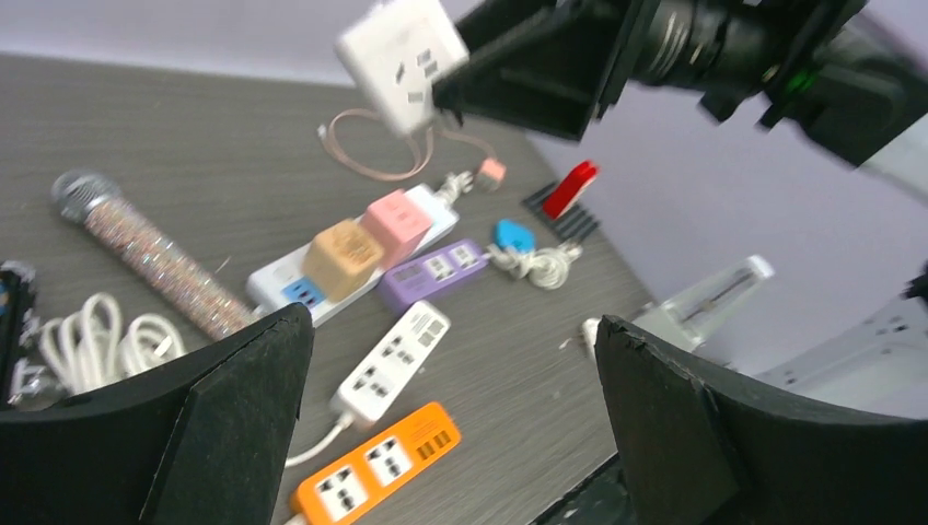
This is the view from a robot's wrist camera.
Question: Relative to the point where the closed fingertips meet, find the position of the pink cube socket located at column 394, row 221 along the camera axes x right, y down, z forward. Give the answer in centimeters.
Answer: -7.4, -6.5, 37.6

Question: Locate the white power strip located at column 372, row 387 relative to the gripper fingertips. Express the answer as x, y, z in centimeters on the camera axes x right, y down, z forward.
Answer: -8.5, 10.1, 30.7

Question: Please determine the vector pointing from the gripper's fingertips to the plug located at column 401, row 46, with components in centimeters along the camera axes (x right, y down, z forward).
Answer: -2.7, -12.3, 7.7

